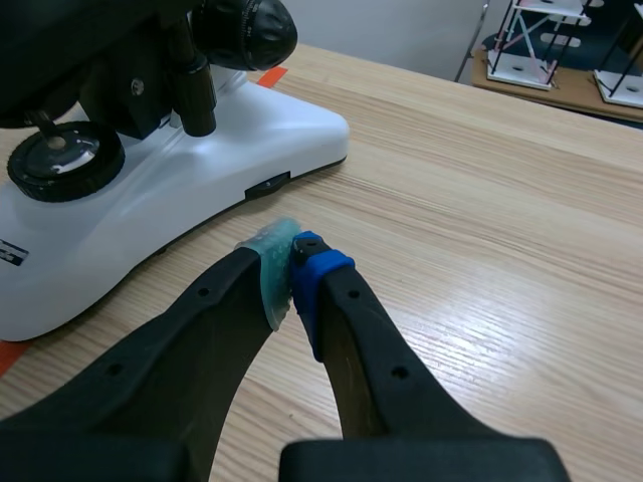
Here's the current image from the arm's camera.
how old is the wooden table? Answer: can't tell from the photo
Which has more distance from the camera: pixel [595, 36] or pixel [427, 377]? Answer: Pixel [595, 36].
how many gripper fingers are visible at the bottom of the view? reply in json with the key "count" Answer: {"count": 2}
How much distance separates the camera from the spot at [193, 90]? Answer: 22.8 cm.
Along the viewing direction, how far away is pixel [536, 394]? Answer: 24.8 cm.
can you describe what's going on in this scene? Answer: a black gripper with blue and pale teal pads at its tips is over a light wood-grain table. to the left is a piece of equipment with a white base and black parts, including knobs. in the background there are some small white stands with thin legs on a brown surface.
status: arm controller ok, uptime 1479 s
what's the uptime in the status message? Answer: 1479 s
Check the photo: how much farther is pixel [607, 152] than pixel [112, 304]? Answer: 12.7 cm.
